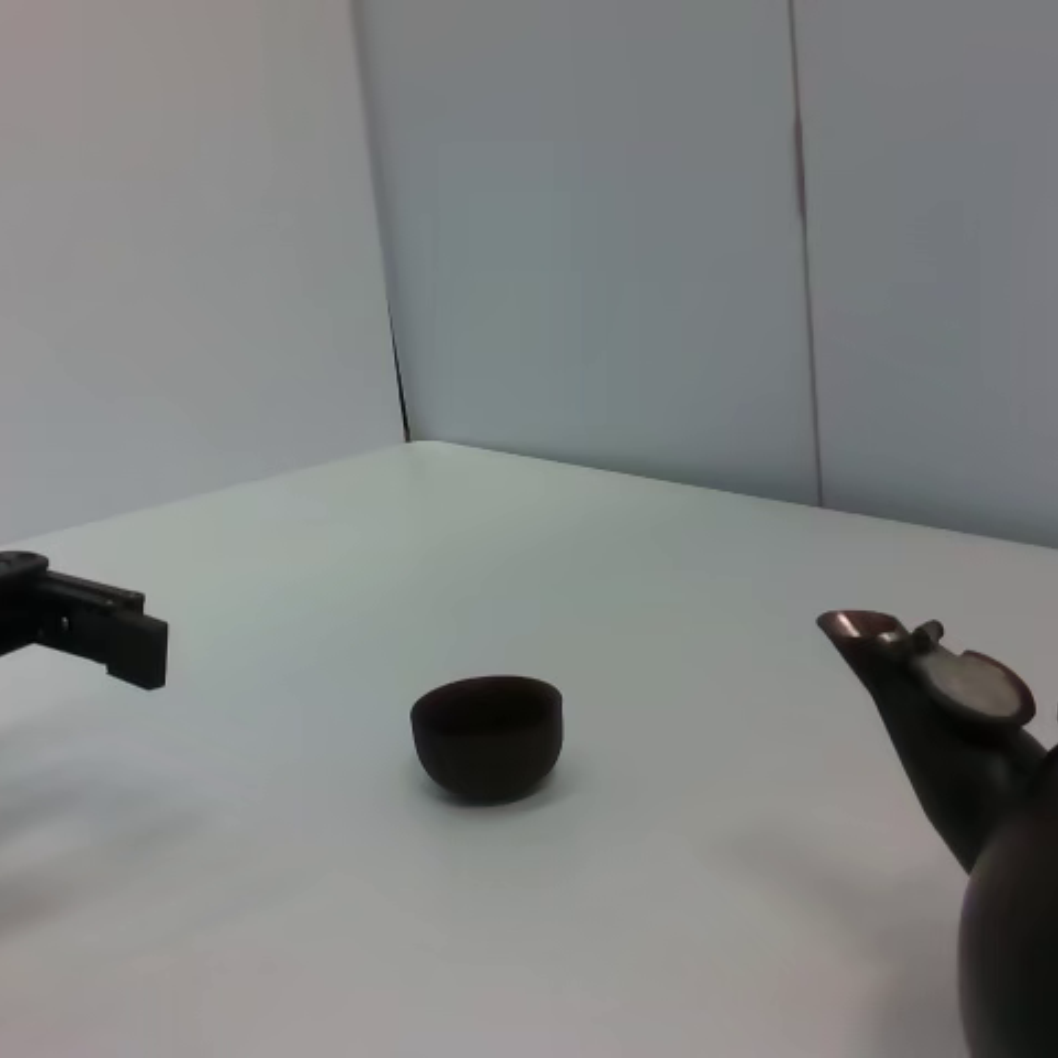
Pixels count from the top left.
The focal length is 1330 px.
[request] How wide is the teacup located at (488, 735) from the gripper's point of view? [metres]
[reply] I'd put it at 0.049 m.
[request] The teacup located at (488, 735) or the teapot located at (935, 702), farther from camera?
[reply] I'd go with the teacup.
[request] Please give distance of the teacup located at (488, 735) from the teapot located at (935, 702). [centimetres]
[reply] Just about 20.4 cm.
